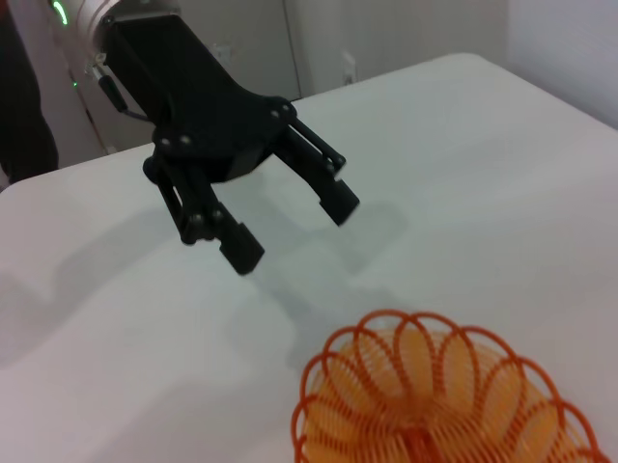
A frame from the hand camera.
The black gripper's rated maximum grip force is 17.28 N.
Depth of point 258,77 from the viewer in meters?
2.073 m
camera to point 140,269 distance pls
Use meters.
0.506 m
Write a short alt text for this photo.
Black robot gripper above an orange basket
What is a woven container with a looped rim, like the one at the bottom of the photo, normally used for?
Holding fruit, bread or small items
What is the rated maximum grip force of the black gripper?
17.28 N
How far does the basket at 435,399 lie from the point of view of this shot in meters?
0.338 m
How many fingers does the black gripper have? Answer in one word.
Two
